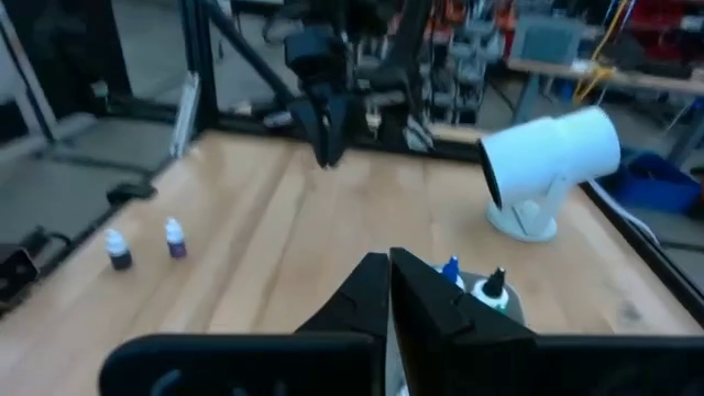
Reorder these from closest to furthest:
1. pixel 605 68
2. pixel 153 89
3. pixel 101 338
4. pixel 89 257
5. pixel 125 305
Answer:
pixel 101 338 → pixel 125 305 → pixel 89 257 → pixel 605 68 → pixel 153 89

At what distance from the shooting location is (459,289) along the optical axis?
0.076m

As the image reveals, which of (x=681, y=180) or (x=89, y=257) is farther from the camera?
(x=681, y=180)

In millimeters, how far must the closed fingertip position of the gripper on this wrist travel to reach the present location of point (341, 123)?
286

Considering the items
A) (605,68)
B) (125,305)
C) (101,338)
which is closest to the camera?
(101,338)

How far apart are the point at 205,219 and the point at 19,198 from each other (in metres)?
1.774

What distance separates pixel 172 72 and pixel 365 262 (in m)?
3.271

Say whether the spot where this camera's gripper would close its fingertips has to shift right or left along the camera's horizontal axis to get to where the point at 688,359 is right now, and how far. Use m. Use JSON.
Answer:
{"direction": "right", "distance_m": 0.023}

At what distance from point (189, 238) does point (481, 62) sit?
6.421 ft

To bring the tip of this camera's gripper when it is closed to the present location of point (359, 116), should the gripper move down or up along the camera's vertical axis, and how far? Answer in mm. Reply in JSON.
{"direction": "up", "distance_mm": 109}

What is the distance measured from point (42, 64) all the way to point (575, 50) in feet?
9.809

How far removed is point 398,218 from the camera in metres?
0.523

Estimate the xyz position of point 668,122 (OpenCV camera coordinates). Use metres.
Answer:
(2.916, -0.710, 3.279)

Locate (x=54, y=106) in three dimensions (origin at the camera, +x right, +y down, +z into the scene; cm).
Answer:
(-181.5, -56.4, 214.3)

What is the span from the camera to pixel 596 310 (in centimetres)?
41.1

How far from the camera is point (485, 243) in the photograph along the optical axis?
1.614ft

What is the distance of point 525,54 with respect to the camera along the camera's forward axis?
6.501 feet

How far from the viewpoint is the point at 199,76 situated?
635mm

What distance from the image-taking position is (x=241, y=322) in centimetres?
35.0

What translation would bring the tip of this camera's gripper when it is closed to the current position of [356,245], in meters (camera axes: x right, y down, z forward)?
(-0.006, 0.042, 0.353)

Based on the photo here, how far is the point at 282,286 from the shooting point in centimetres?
39.3

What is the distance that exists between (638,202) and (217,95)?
8.484 feet

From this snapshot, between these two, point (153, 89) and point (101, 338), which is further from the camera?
point (153, 89)

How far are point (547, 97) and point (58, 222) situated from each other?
3.000m

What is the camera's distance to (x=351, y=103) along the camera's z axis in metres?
0.378

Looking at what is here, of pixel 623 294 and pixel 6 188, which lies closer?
pixel 623 294

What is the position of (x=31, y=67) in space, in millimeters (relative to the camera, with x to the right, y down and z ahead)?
(-1795, -732, 1971)
